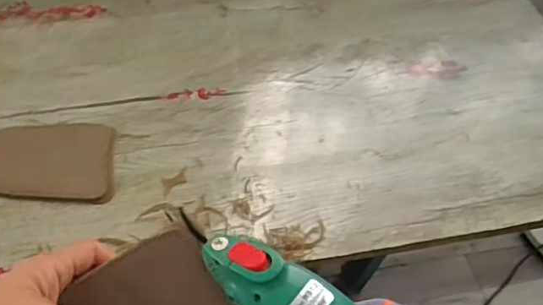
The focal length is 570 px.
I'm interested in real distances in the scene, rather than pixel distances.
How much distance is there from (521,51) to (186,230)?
0.589 meters

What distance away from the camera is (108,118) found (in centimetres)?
58.9

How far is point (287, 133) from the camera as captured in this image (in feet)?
2.025

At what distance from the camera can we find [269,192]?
0.560 meters

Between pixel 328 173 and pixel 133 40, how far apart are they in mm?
283

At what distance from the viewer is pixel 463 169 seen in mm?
632

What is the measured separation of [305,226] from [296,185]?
4.6 centimetres

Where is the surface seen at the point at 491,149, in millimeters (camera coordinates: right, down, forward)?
(238, -3, 657)

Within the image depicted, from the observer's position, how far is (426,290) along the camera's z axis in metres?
1.156

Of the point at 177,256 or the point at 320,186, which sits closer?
the point at 177,256

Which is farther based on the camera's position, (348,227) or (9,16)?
(9,16)

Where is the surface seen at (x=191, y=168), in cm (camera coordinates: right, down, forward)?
(-8.0, 1.6, 56.6)

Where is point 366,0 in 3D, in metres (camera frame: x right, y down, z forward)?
(0.124, -0.202, 0.789)

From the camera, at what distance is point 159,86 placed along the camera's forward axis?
2.072 feet

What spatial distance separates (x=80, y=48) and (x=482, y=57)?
493 mm

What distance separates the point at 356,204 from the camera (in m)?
0.575

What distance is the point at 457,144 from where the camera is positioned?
65.2cm

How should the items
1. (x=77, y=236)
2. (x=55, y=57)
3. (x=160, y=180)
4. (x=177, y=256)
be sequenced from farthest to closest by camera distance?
(x=55, y=57) > (x=160, y=180) > (x=77, y=236) > (x=177, y=256)

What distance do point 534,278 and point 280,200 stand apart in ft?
2.829

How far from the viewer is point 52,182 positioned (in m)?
0.520

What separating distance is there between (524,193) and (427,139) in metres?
0.109

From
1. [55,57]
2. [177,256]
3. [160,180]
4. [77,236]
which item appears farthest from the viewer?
[55,57]
